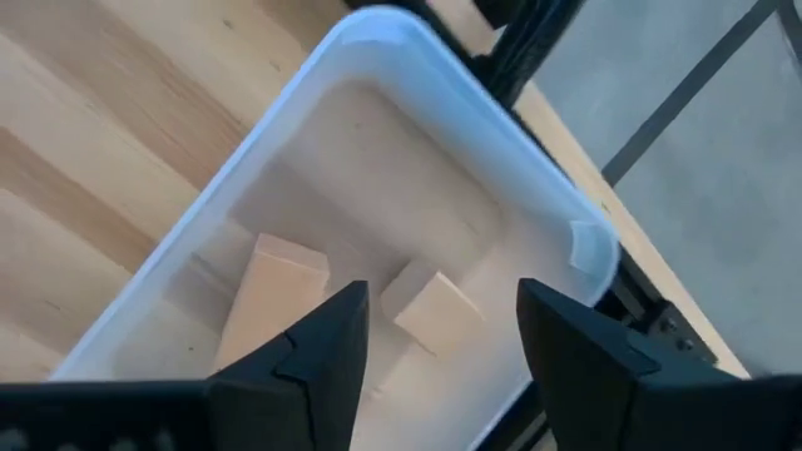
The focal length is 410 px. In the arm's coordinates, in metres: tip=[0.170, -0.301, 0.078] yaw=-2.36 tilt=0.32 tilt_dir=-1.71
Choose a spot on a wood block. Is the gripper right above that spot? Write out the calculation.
Wood block: pixel (427, 306)
Where the gripper would land: (382, 234)
Offset right in the picture: about 0.014 m
Offset up in the picture: about -0.026 m
Picture right, in the arm's axes = (cos(yaw), sin(yaw)) = (cos(-2.36), sin(-2.36)) = (-0.710, -0.704)
Picture up, in the arm's axes = (-sin(yaw), cos(yaw)) = (0.704, -0.710)
Move = offset right * picture right + offset up * picture up = 0.014 * (-0.710, -0.704) + (-0.026) * (0.704, -0.710) = (-0.028, 0.009) m
Goal = tip + move = (0.170, -0.301) + (-0.028, 0.009) = (0.142, -0.292) m
Length of the move = sqrt((-0.028)^2 + 0.009^2) = 0.029 m
Lined up (within 0.02 m)? 0.029 >= 0.02, so no
